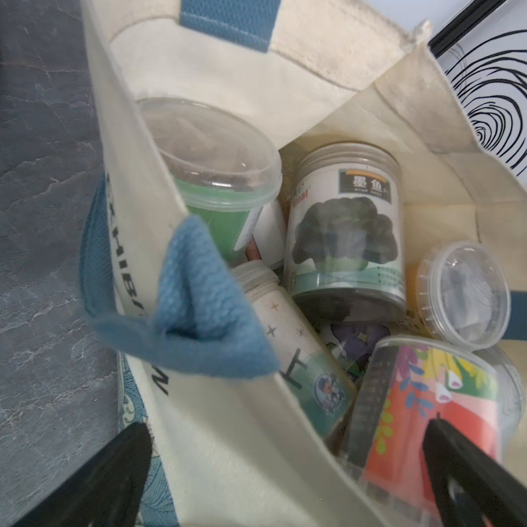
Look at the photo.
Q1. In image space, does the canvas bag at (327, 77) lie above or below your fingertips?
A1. Above

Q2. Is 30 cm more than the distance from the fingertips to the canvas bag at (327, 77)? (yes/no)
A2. Yes

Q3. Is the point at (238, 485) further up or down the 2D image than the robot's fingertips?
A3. Down

